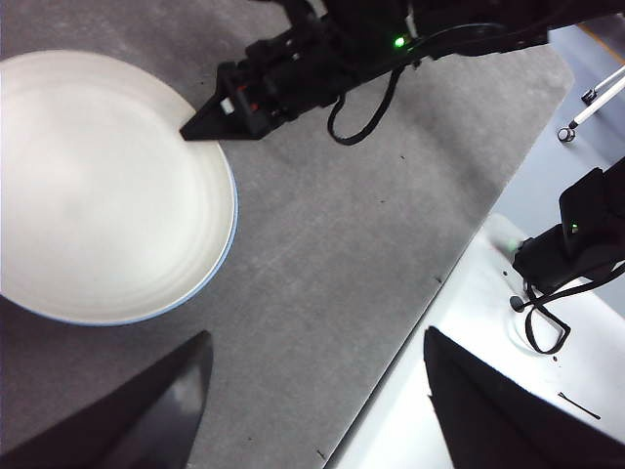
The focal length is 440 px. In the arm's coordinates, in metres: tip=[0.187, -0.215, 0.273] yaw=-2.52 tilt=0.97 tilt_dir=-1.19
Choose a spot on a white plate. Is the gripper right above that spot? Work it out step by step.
White plate: at (120, 209)
Where the gripper would land: (208, 453)
Error right in the image ~ -0.091 m
Error up in the image ~ 0.153 m
Image right, in the arm's axes = (cos(yaw), sin(yaw)) = (cos(-2.52), sin(-2.52)) = (-0.813, -0.582)
Image up, in the arm's axes = (-sin(yaw), cos(yaw)) = (0.582, -0.813)
Move = error right * image right + error up * image up = -0.091 * (-0.813, -0.582) + 0.153 * (0.582, -0.813) = (0.163, -0.071) m
Goal = tip + move = (0.187, -0.215) + (0.163, -0.071) = (0.350, -0.286) m
Distance to move = sqrt(0.163**2 + (-0.071)**2) = 0.178 m
Lined up (within 0.02 m)? 0.178 >= 0.02, so no
